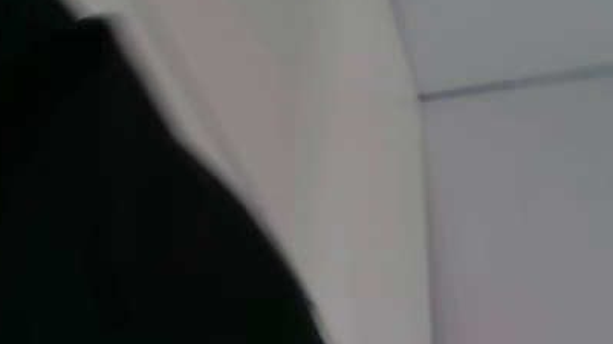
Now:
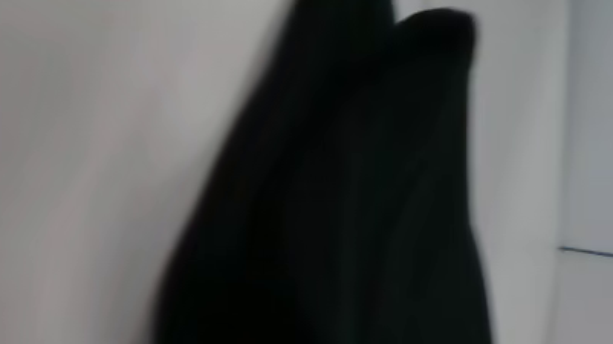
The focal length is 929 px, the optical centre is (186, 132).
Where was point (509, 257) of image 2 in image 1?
[340, 144]
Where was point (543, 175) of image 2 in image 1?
[365, 48]
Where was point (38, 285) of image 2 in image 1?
out of view
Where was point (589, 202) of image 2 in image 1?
[428, 49]
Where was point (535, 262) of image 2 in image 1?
[383, 128]
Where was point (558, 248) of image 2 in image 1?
[416, 99]
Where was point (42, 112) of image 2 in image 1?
out of view
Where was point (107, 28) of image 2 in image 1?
out of view
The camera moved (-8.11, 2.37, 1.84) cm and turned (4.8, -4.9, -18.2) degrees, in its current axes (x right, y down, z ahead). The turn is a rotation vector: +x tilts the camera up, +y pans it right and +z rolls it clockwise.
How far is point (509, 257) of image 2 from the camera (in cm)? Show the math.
In image 1: (340, 144)
Lens distortion: small
Corrected for the turn = (340, 144) rotated by (-4.8, 4.9, 18.2) degrees = (399, 283)
Shift in x = 399 - 509 = -110 px
Pixels from centre = 399 - 186 = 213 px
Depth = (focal length * move right - pixels from centre * move ahead) / shift = (929 * (-8.11) - 213 * 1.84) / (-110) = (-7534.19 - 391.92) / (-110) = -7926.11 / (-110) = 72.1 cm
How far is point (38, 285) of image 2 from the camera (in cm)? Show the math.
In image 1: out of view, so can't triangulate
Depth ~ 15.2 cm
